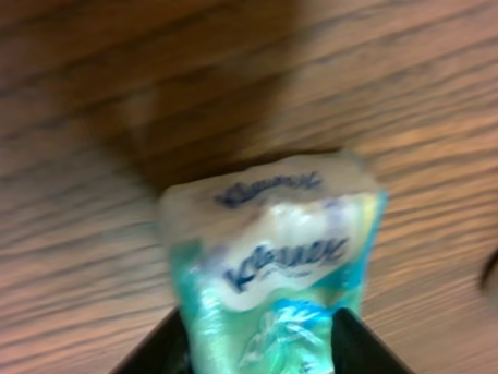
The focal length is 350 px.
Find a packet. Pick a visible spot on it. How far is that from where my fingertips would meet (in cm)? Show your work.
Where the fingertips would meet: at (272, 324), depth ≈ 9.5 cm
Packet: at (268, 230), depth ≈ 7.5 cm
Ahead = object depth - fingertip depth = 7.5 - 9.5 = -2.0 cm
Right of the fingertips ≈ -0.1 cm
Down from the fingertips ≈ -2.7 cm
Straight-line distance = √(ahead² + right² + down²) = √((-2.0)² + (-0.1)² + (-2.7)²) = 3.4 cm
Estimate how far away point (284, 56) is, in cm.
7.9
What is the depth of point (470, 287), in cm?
15.7
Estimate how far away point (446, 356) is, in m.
0.194
